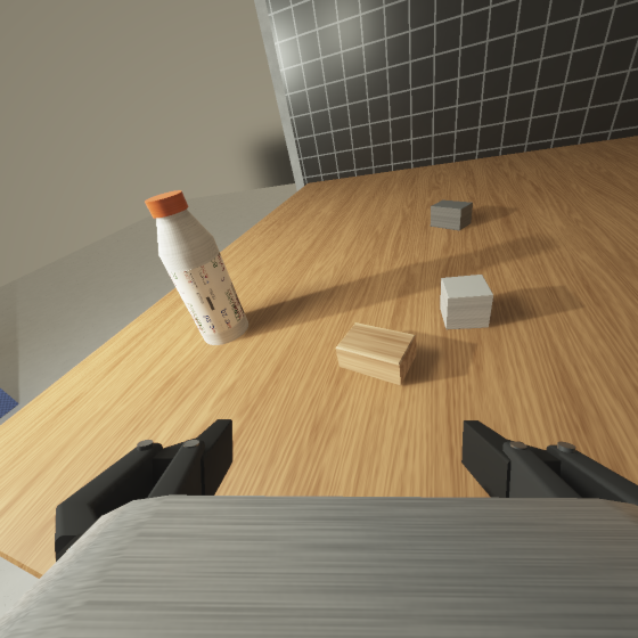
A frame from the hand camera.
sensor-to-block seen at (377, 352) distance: 0.221 m
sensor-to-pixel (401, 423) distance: 0.196 m
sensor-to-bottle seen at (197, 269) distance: 0.262 m
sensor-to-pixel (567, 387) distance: 0.193 m
